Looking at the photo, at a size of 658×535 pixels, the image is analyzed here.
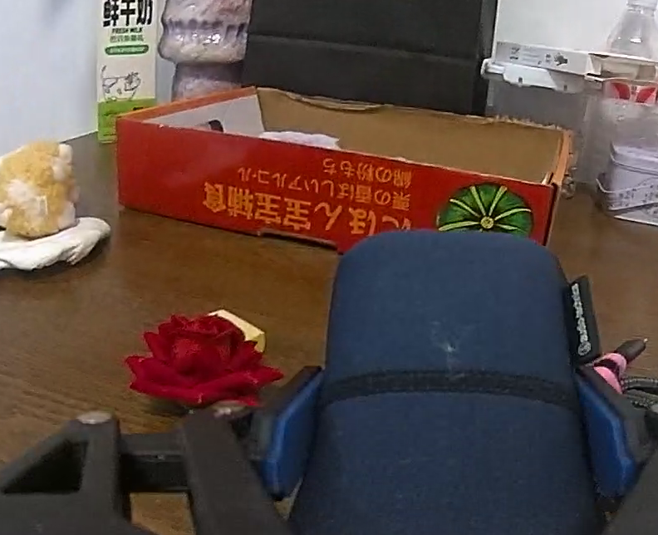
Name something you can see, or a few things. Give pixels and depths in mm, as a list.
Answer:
- rounded navy fabric pouch (449,365): 122 mm

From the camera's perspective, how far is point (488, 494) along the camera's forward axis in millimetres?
100

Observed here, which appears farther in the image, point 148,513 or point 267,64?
point 267,64

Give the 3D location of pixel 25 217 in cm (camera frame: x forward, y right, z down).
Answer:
(36.4, -19.8, -2.9)

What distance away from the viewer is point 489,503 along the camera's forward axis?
9.9cm

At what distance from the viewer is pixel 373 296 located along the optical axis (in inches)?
5.65

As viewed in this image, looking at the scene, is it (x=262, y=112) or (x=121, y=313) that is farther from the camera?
(x=262, y=112)

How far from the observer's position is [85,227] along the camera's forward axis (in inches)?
15.38

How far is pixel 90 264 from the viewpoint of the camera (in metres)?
0.371

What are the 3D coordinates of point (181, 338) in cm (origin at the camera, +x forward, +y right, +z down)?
(23.7, -5.8, 2.8)

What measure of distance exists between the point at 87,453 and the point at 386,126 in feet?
1.787

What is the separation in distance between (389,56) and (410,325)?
499 millimetres

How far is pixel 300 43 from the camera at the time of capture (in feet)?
2.007

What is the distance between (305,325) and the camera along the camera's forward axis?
321 mm

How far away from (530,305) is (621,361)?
0.147m

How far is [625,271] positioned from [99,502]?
414 mm

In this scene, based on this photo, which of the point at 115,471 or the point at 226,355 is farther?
the point at 226,355

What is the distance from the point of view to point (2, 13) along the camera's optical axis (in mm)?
901
